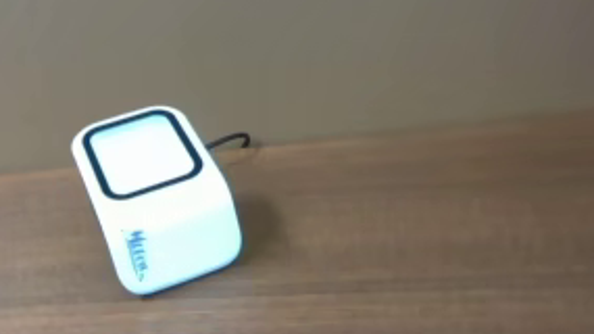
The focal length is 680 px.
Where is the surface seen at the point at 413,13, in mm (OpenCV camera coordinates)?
(94, -127, 577)

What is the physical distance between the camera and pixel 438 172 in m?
0.546

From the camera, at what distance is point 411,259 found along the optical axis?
1.465 feet

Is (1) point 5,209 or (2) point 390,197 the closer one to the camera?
(2) point 390,197

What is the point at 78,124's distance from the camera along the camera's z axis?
64.1 cm

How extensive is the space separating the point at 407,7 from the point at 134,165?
10.50 inches

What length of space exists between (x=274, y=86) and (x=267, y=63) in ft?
0.074

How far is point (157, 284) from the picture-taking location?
1.461 feet

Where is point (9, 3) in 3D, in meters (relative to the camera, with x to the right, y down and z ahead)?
(-0.262, -0.149, 0.589)

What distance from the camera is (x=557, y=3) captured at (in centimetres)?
56.9

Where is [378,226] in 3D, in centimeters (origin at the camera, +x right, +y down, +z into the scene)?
(5.6, 4.2, 48.8)

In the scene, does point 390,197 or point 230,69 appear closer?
point 390,197

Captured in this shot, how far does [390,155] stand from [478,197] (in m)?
0.099

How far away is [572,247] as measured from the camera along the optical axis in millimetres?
438

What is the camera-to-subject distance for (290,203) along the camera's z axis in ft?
1.747

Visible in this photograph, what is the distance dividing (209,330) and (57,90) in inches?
13.00

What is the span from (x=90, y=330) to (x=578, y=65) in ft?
1.456

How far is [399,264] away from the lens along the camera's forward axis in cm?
44.3

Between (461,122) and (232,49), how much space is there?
0.698 feet

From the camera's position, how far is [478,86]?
60.5cm
